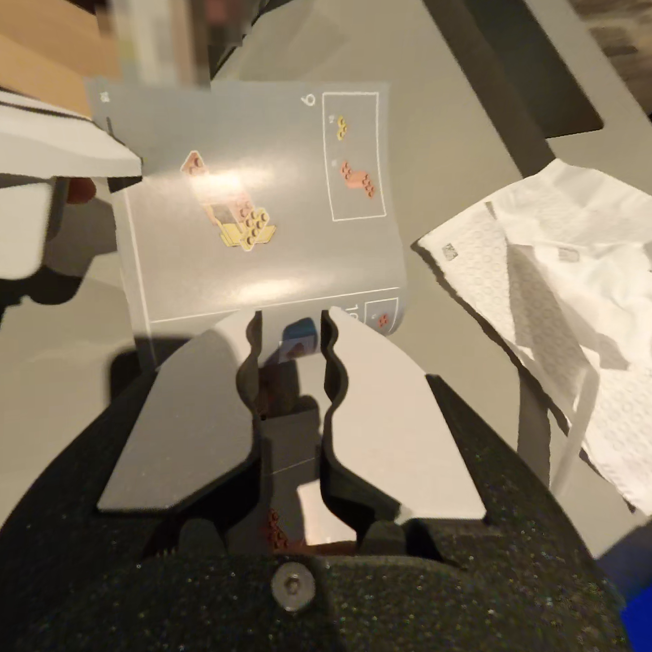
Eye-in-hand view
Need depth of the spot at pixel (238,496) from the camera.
0.069 metres, roughly.

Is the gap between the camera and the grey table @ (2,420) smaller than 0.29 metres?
Yes.

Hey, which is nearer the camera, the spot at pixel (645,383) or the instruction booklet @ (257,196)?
That would be the instruction booklet @ (257,196).

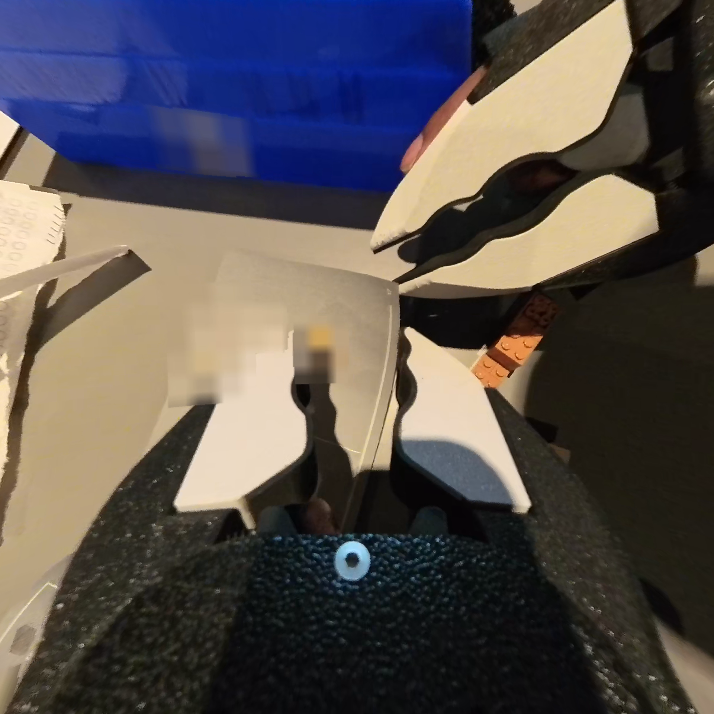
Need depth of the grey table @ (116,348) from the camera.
0.191 metres, roughly.

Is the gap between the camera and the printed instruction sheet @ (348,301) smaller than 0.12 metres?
No.

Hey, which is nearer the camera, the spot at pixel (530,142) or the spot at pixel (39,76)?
That would be the spot at pixel (530,142).

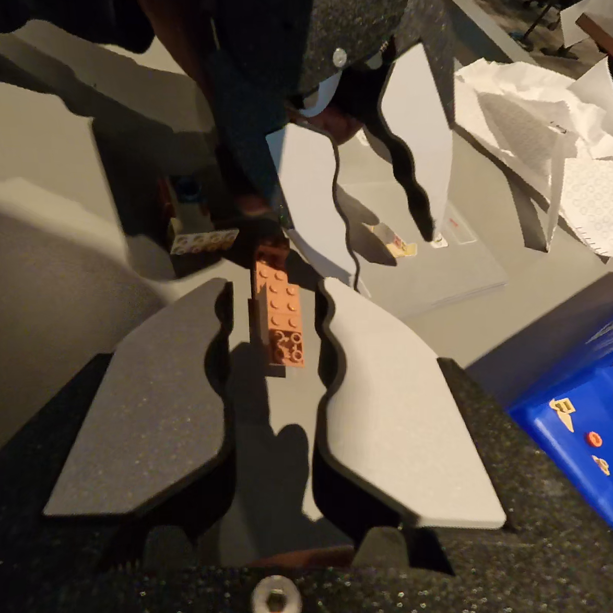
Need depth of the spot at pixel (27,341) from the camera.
0.151 metres, roughly.

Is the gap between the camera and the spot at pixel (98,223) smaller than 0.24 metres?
Yes.

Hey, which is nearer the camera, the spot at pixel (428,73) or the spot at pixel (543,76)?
That would be the spot at pixel (428,73).

